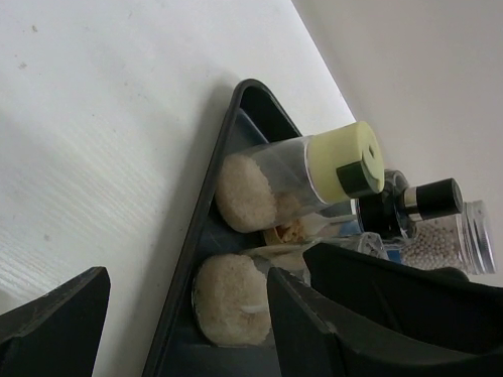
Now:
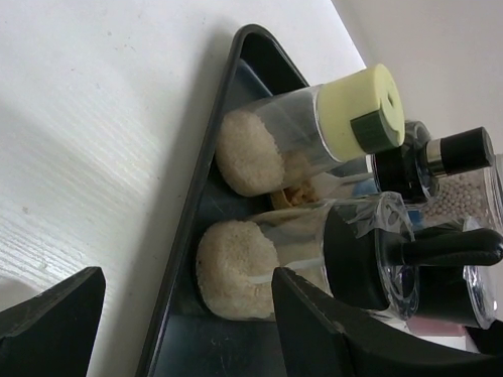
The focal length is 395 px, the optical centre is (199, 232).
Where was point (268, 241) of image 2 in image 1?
[261, 274]
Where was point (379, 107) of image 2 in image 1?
[361, 158]
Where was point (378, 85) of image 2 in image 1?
[360, 139]
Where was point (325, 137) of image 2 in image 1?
[313, 182]
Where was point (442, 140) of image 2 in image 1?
[417, 188]
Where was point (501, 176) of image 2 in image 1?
[471, 222]
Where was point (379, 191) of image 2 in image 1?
[362, 231]
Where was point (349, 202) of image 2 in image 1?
[333, 240]
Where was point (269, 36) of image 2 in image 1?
[266, 90]
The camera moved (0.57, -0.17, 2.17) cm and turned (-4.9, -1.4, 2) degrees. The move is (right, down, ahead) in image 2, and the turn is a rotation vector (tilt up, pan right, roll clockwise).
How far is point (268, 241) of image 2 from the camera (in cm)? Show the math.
Match in image 1: (261, 274)
Lens distortion: small
Without the rotation = (261, 274) rotated by (4.9, 1.4, -2) degrees = (271, 238)
Disparity in x = 271 - 268 = 3 px, too small to triangulate
Depth by eye ~ 21.9 cm
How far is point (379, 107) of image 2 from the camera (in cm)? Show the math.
Match in image 1: (361, 158)
Lens distortion: small
Without the rotation = (361, 158) rotated by (4.9, 1.4, -2) degrees = (373, 115)
Disparity in y = 115 - 107 = 8 px, too small to triangulate
Depth by eye ~ 20.1 cm
